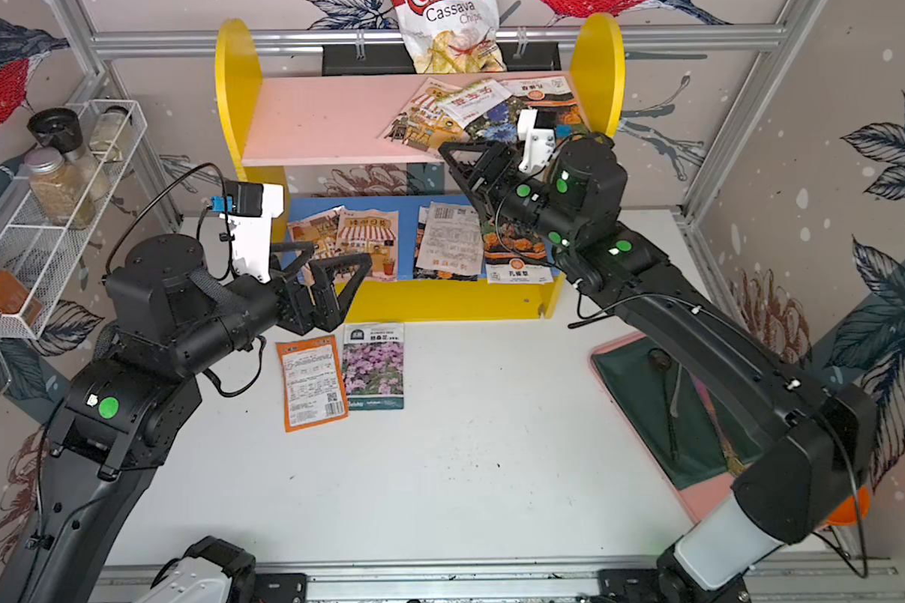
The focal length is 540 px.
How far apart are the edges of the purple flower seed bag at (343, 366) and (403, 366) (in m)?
0.108
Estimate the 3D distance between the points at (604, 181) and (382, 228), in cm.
53.3
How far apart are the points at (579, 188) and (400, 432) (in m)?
0.543
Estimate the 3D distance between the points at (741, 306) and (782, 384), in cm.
74.9
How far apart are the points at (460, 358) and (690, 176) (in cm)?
69.5
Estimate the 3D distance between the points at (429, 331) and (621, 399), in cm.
35.9
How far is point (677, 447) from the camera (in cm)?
88.5
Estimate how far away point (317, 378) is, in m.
0.974
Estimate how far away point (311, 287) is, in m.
0.506
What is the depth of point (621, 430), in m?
0.910
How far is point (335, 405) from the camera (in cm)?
93.9
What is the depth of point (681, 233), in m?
1.215
